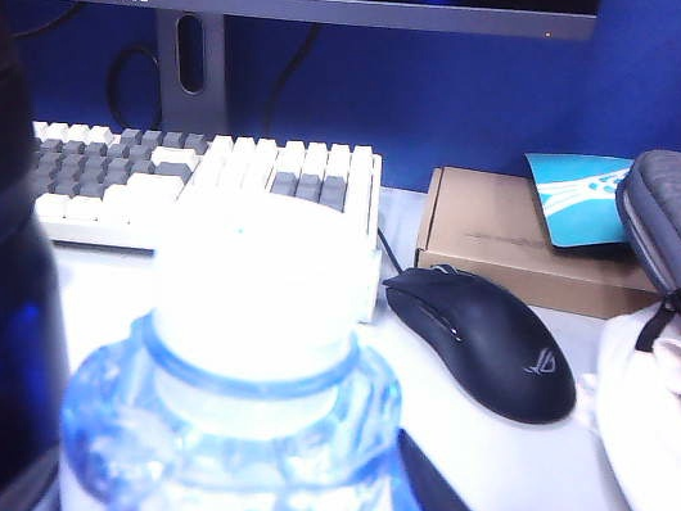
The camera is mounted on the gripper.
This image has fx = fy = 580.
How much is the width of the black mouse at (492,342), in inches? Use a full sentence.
The width of the black mouse at (492,342) is 2.1 inches.
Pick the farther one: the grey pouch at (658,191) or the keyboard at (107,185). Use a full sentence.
Given the grey pouch at (658,191) and the keyboard at (107,185), the farther one from the lens is the keyboard.
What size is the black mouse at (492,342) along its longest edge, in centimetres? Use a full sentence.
Based on the photo, the length of the black mouse at (492,342) is estimated at 11.1 centimetres.
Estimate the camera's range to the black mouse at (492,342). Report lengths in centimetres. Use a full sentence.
In this image, the depth of the black mouse at (492,342) is roughly 30.7 centimetres.
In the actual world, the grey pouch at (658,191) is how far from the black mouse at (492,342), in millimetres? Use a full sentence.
The segment joining the grey pouch at (658,191) and the black mouse at (492,342) has a length of 110 millimetres.
